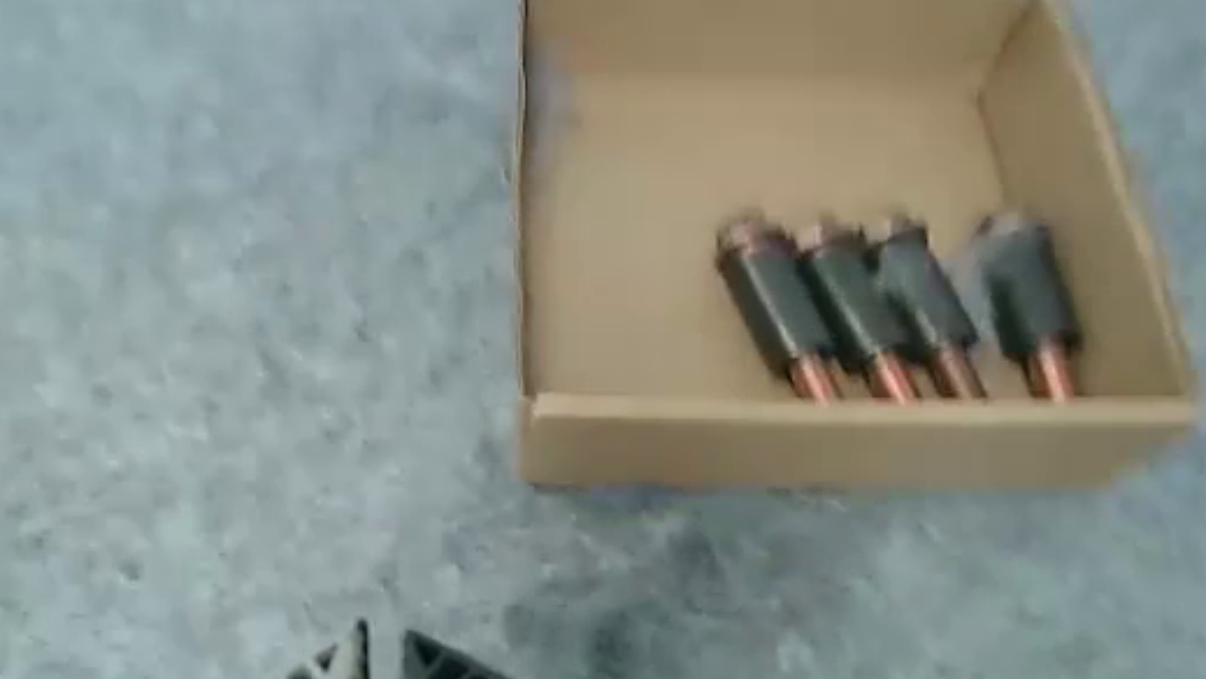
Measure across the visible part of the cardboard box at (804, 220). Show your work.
Real span: about 15.2 cm
Edge pixels: (517, 220), (1142, 220)
Span in pixels = 1142 - 517 = 625 px
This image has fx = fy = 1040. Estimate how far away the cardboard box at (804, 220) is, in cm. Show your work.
Depth = focal length * real span / span in pixels = 1040 * 15.2 / 625 = 25.3 cm
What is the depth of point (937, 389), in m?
0.26
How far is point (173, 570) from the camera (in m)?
0.24
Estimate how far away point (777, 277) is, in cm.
26.5
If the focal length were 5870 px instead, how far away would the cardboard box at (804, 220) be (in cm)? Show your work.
Depth = focal length * real span / span in pixels = 5870 * 15.2 / 625 = 142.8 cm
